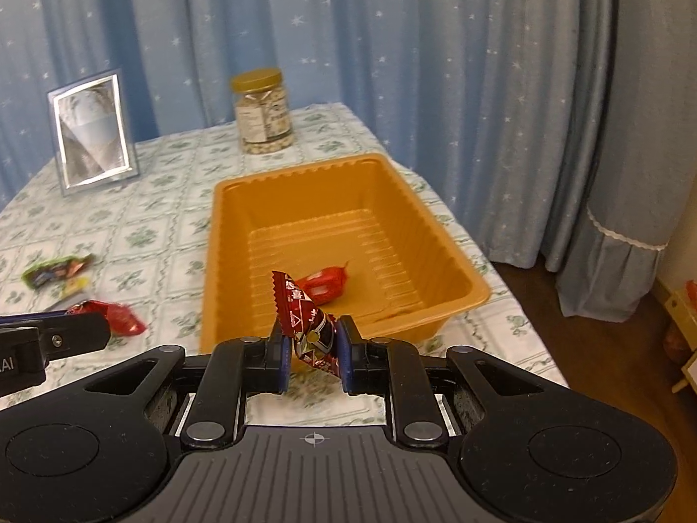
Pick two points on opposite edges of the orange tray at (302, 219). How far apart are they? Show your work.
Actual span ≈ 22.2 cm
Edges: (207, 256), (455, 245)
Apparent span = √((455 − 207)² + (256 − 245)²) = 248 px
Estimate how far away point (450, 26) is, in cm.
78.0
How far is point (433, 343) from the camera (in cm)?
29.9
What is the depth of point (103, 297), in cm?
39.5
